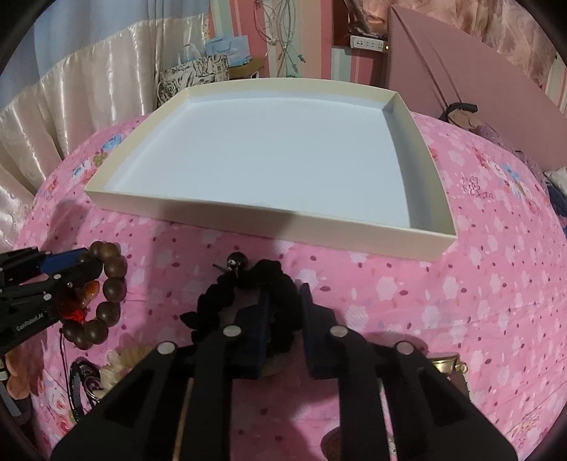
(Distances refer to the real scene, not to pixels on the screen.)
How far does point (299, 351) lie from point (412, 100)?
1.01 metres

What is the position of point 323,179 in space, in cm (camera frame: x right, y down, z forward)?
(3.4, -4.4, 17.9)

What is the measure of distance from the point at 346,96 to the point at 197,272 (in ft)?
0.93

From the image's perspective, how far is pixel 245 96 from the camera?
28.2 cm

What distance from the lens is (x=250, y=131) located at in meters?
0.23

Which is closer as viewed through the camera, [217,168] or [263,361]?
[263,361]

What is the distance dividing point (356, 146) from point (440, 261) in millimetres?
139

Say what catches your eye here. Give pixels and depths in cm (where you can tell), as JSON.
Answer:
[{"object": "dark ring", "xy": [83, 383]}, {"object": "black frilly scrunchie", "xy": [247, 287], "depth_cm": 12.8}]

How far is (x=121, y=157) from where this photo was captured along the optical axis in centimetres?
20.0

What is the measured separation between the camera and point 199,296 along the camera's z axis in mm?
121

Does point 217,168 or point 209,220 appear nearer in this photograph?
point 209,220

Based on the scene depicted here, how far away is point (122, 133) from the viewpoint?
256mm

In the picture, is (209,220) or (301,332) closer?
(301,332)

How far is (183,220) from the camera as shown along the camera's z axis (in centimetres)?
15.7

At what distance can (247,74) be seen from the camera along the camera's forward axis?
0.66 metres

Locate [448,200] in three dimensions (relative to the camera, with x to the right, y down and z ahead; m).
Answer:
(0.113, -0.022, 0.118)

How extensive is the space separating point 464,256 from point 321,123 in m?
0.20

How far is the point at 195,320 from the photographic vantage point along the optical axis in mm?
113
